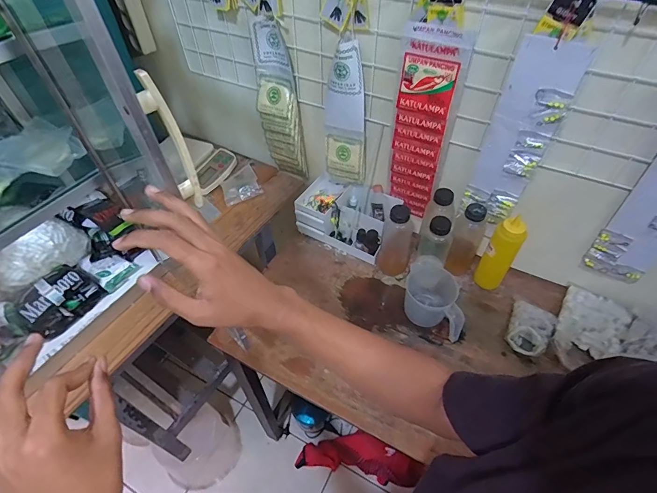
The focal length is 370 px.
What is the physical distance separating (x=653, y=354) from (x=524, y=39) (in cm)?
61.6

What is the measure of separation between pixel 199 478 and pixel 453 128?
4.239 ft

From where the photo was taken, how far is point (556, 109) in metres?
0.58

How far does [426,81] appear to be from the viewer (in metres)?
0.65

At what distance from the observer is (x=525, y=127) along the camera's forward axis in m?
0.62

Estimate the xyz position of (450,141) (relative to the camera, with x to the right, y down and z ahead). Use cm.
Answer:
(24.2, -20.8, 73.7)

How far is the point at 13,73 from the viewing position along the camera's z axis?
647 mm

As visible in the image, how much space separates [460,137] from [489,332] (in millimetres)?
402

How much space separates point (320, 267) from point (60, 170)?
21.12 inches

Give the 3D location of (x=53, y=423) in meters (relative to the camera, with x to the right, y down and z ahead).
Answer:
(-0.191, 0.123, 0.259)

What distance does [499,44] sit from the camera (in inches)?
23.29

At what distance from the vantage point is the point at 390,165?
83.6cm

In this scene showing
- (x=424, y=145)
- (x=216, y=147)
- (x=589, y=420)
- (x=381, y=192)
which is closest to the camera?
(x=589, y=420)

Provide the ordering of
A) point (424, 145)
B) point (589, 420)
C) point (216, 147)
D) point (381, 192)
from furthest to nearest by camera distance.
point (216, 147) > point (381, 192) > point (424, 145) > point (589, 420)

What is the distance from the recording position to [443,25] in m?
0.59

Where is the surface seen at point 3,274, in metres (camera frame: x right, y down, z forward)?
(-0.550, 0.047, 0.632)

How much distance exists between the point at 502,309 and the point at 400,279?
228 millimetres

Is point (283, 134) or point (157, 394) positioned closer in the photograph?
point (283, 134)

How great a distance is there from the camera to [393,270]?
890 mm

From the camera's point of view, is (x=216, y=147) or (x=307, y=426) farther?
(x=307, y=426)

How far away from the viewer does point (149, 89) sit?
12.22 inches

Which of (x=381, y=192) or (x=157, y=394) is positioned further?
(x=157, y=394)

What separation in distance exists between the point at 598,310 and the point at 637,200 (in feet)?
0.83
